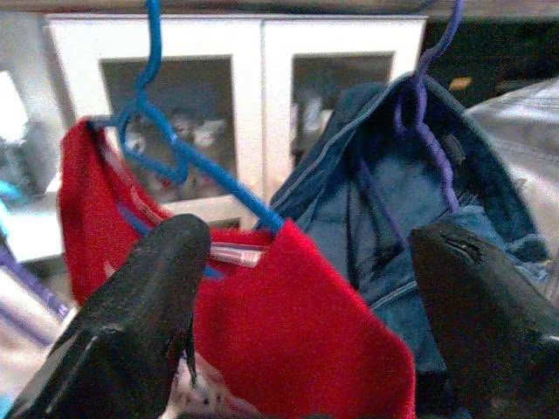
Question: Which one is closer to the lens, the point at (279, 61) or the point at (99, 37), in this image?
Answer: point at (99, 37)

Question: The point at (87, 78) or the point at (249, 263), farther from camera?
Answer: point at (87, 78)

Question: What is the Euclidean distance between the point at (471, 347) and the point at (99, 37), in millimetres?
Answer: 703

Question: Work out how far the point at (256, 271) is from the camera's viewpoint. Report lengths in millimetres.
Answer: 162

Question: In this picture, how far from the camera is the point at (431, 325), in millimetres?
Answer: 89

